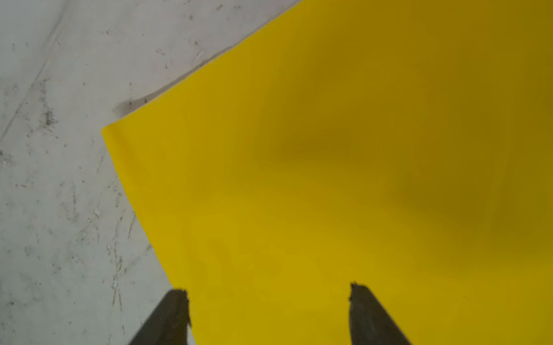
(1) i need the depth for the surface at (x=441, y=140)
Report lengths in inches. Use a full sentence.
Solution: The z-distance from the camera to the surface at (x=441, y=140) is 4.6 inches.
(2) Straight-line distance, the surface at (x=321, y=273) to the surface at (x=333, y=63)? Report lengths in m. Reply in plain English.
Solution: Straight-line distance, the surface at (x=321, y=273) to the surface at (x=333, y=63): 0.078 metres.
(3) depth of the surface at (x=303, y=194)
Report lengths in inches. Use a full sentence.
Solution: The distance from the camera to the surface at (x=303, y=194) is 5.4 inches.
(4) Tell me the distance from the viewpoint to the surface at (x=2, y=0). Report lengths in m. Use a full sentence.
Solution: Relative to the camera, the surface at (x=2, y=0) sits at a depth of 0.169 metres.
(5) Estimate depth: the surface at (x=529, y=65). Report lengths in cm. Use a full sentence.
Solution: The depth of the surface at (x=529, y=65) is 10.5 centimetres.
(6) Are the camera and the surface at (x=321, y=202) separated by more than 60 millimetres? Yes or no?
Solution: Yes.
